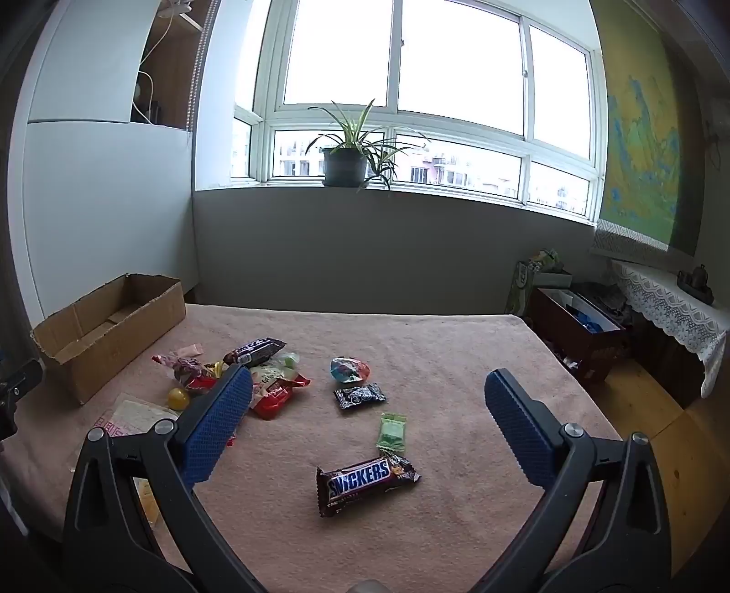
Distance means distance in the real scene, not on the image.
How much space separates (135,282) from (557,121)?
2.256 metres

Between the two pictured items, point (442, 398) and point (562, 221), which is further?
point (562, 221)

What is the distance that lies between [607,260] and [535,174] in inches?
33.66

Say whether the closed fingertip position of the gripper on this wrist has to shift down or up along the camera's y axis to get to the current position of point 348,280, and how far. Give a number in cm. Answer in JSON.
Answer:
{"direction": "up", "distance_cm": 5.9}

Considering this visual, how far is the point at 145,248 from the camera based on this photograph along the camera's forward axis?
21.38 inches

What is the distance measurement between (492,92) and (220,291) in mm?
1814

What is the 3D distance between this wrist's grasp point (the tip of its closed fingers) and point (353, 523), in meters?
0.132

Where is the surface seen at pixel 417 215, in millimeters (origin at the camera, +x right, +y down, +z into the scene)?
(151, -216, 814)

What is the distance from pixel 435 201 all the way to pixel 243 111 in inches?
37.55

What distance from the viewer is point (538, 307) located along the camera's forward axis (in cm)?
76.0

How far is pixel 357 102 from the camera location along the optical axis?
4.299 ft

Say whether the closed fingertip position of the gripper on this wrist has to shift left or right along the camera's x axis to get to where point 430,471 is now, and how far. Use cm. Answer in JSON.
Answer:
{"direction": "right", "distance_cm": 5.2}

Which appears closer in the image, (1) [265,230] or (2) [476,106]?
(1) [265,230]

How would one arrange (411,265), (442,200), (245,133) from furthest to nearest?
(245,133) → (411,265) → (442,200)

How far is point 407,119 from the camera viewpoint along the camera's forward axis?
1337mm

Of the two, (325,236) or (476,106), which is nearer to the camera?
(325,236)

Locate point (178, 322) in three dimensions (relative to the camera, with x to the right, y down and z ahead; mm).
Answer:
(-300, 55, 373)

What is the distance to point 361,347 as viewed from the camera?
36.9 cm

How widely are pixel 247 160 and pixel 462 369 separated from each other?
1.470 metres

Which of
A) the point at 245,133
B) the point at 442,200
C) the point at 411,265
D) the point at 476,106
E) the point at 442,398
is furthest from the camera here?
the point at 476,106

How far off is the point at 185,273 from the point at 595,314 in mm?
1305

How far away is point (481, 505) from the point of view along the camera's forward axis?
15.6 centimetres

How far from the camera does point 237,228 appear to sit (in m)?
0.795

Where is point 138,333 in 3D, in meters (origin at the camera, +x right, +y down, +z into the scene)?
(-0.303, 0.061, 0.277)

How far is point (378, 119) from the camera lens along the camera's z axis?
4.377ft

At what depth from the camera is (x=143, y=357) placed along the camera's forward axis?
0.920ft

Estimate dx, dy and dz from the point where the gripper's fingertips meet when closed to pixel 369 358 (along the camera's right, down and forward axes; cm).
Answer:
(0.3, 5.2, 21.7)
